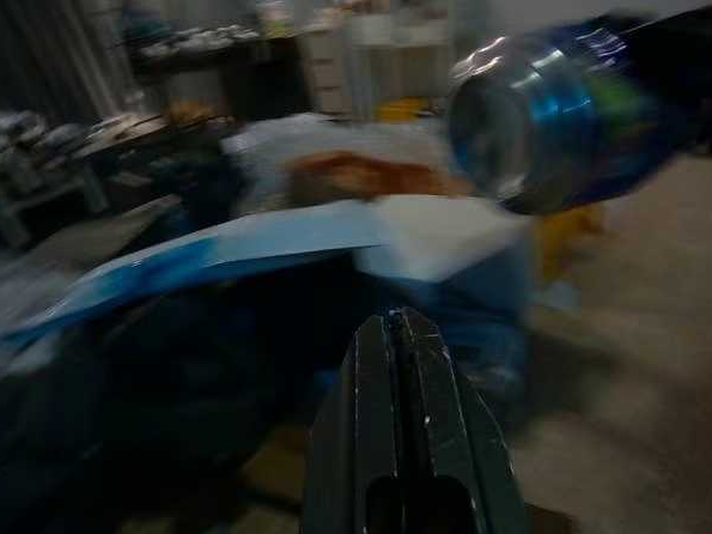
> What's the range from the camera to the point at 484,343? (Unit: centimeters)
26.6
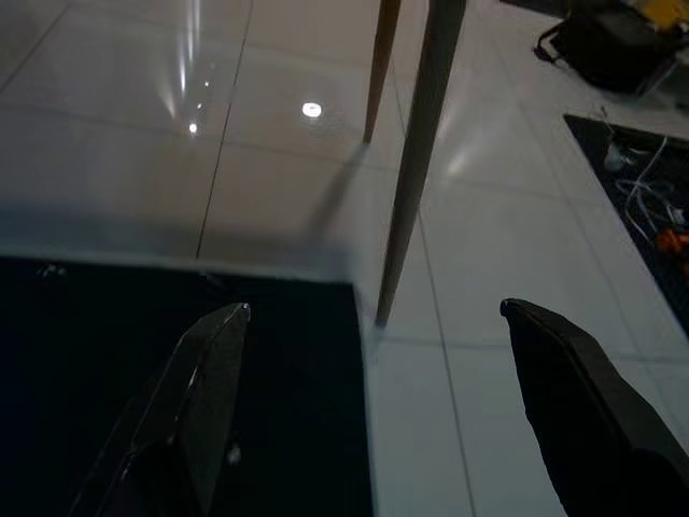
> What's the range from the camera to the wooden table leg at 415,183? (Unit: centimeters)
68.0
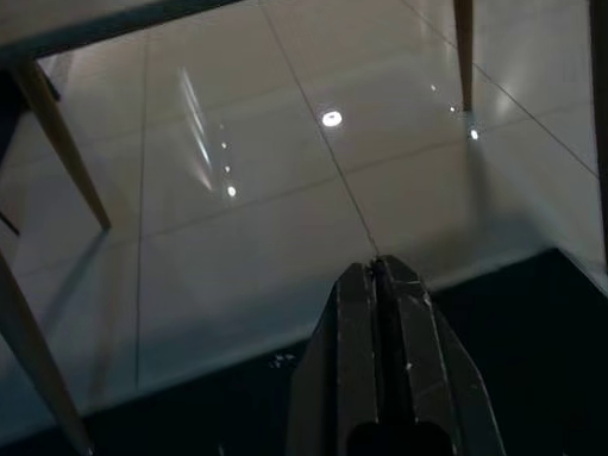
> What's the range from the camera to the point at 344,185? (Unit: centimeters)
121.2
